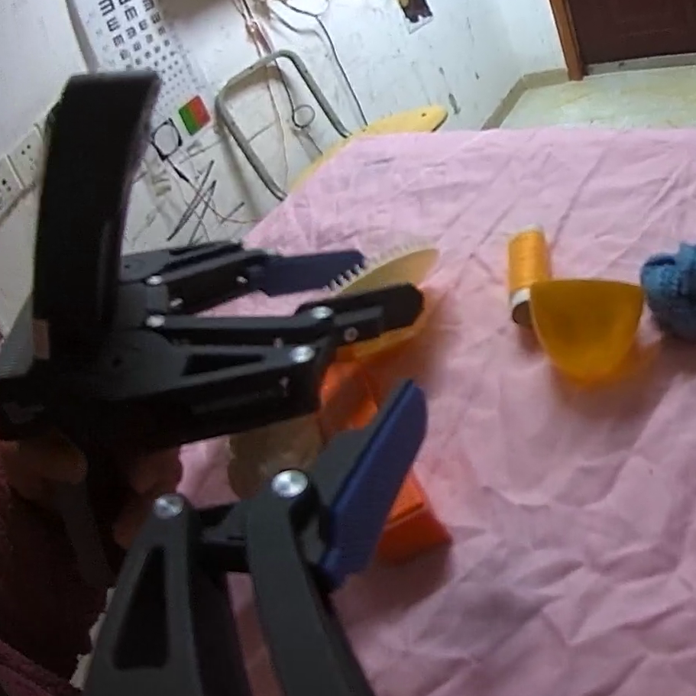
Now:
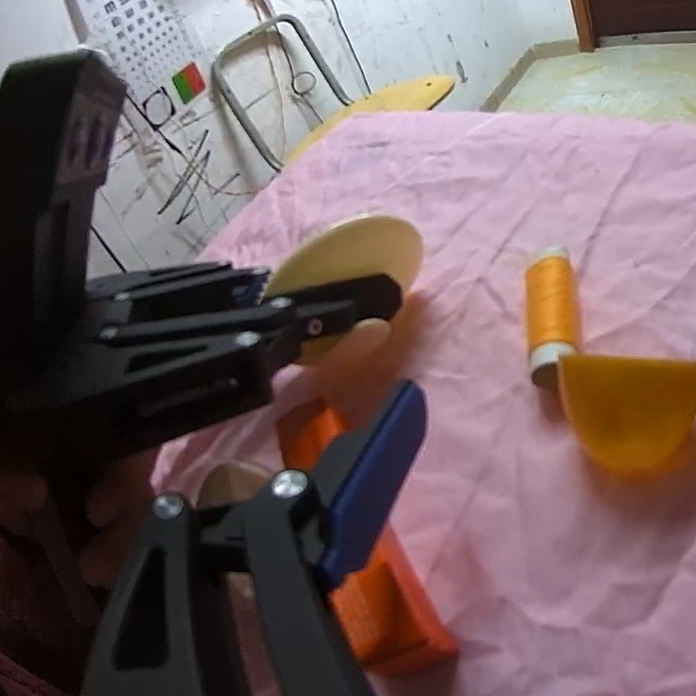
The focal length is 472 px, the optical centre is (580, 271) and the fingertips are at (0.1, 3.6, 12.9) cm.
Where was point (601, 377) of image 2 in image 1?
[558, 295]
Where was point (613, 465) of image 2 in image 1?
[577, 374]
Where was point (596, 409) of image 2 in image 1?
[555, 319]
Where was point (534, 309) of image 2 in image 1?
[514, 267]
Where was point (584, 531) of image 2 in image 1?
[553, 428]
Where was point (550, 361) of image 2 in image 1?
[524, 299]
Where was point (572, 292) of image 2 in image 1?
[545, 257]
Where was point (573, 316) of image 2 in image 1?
[545, 272]
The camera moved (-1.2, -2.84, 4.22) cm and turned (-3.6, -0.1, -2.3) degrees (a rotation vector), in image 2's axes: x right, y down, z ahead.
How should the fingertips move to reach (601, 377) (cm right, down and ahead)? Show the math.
Same point in image 1: (558, 295)
Lens distortion: small
Corrected for the turn = (558, 295) rotated by (3.6, 0.1, 2.3) degrees = (559, 264)
Parallax in y = 264 - 377 = -113 px
Pixels from centre = 264 - 271 = -7 px
Depth = (focal length * move down - pixels from centre * move ahead) / parallax = (472 * (-2.84) - (-7) * 4.22) / (-113) = (-1340.48 - (-29.54)) / (-113) = -1310.94 / (-113) = 11.6 cm
Right of the camera = (x - centre x) * depth / focal length = (601 - 580) * 11.6 / 472 = 0.5 cm
Down from the camera = (y - centre y) * depth / focal length = (377 - 271) * 11.6 / 472 = 2.6 cm
From the fingertips = (right, down, depth) - fingertips = (0.5, 2.6, 11.6) - (0.1, 3.6, 12.9) = (0.4, -1.0, -1.3) cm
Between the fingers? maybe
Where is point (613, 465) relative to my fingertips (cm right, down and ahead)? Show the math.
Same point in image 1: (577, 374)
Lens distortion: too large to triangulate
Depth by eye: about 12.2 cm
Right of the camera: about 0.9 cm
Down from the camera: about 5.3 cm
From the fingertips = (right, down, depth) - fingertips = (0.9, 5.3, 12.2) - (0.1, 3.6, 12.9) = (0.8, 1.7, -0.7) cm
Between the fingers? maybe
